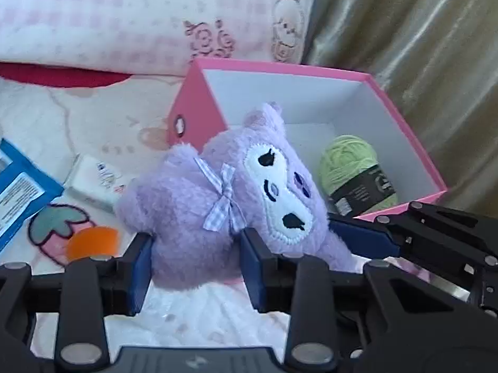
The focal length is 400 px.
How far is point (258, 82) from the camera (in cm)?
45.6
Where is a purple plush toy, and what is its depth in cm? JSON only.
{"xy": [233, 203], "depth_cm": 14.9}
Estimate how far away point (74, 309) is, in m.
0.075
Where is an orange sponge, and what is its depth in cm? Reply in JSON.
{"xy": [91, 242], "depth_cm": 31.7}
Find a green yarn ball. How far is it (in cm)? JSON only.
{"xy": [354, 173], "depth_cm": 44.8}
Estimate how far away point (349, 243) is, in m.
0.199
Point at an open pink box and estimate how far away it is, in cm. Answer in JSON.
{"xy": [301, 118], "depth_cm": 55.5}
